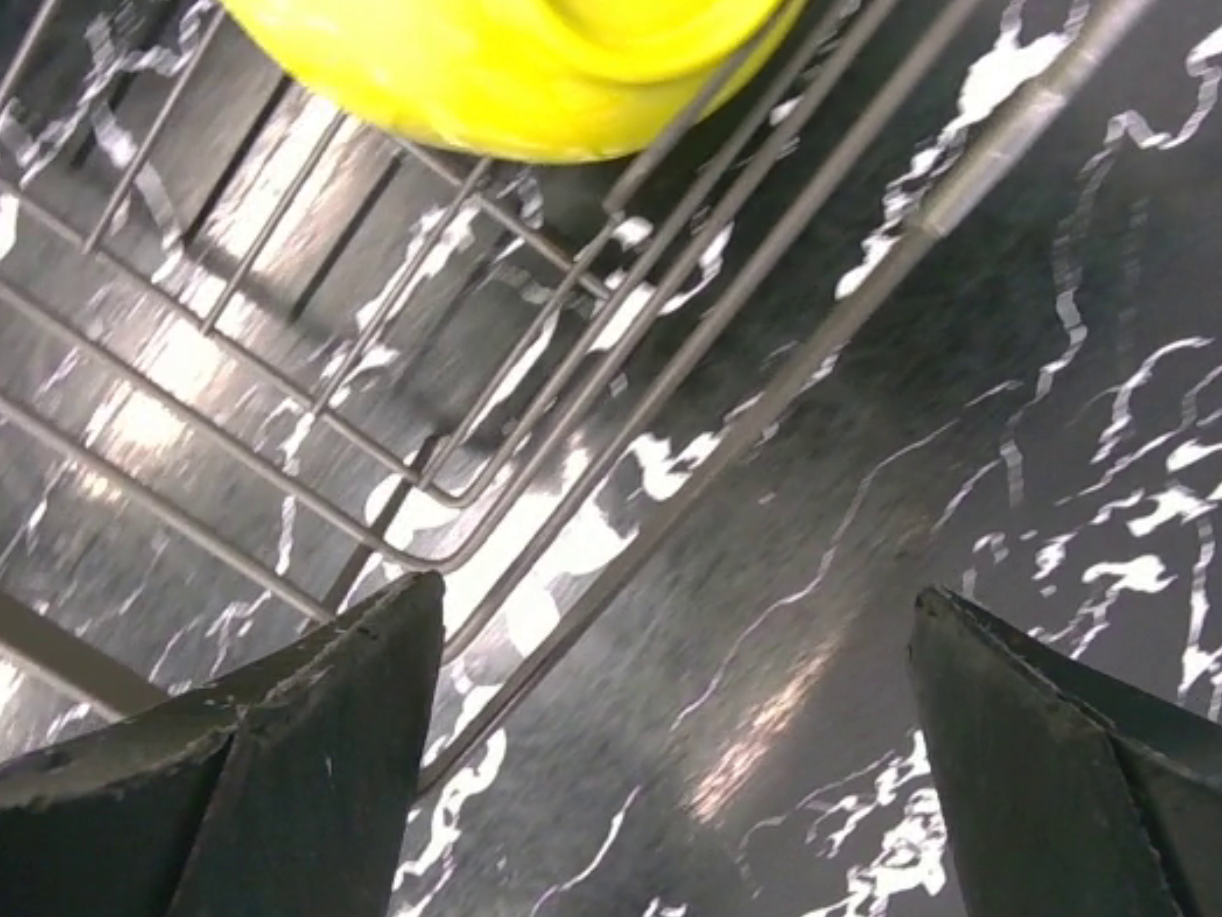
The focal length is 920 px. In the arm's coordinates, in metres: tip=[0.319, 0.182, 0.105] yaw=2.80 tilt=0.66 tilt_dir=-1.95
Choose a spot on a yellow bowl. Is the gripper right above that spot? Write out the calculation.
Yellow bowl: pixel (476, 12)
Spot straight below the gripper: (666, 487)
Error right in the image ≈ -0.025 m
Error up in the image ≈ 0.088 m
Image right, in the arm's axes = (cos(yaw), sin(yaw)) = (cos(2.80), sin(2.80)) = (-0.942, 0.335)
Image up, in the arm's axes = (-sin(yaw), cos(yaw)) = (-0.335, -0.942)
Move = error right × image right + error up × image up = -0.025 × (-0.942, 0.335) + 0.088 × (-0.335, -0.942) = (-0.006, -0.091) m
New position = tip + move = (0.319, 0.182) + (-0.006, -0.091) = (0.313, 0.091) m
Distance to move = √((-0.006)² + (-0.091)²) = 0.091 m
Lined up (within 0.02 m)? 0.091 ≥ 0.02, so no
